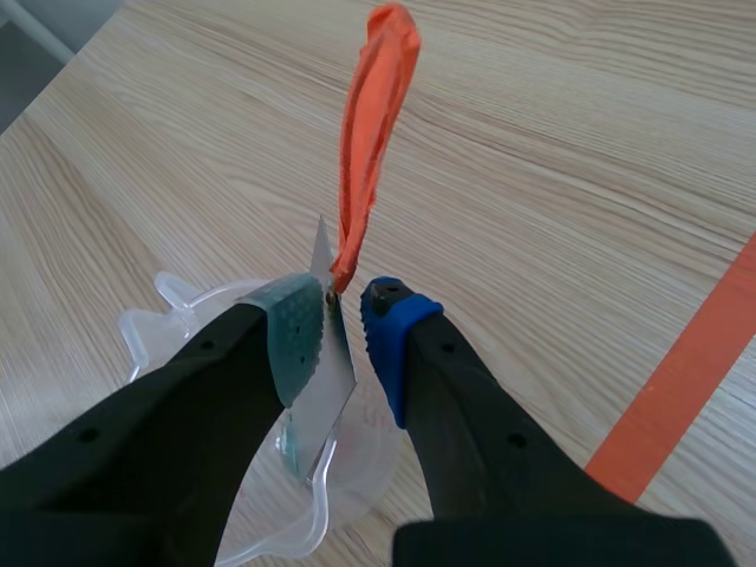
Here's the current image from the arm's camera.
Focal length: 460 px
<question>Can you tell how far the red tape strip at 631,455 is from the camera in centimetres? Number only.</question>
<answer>17.7</answer>
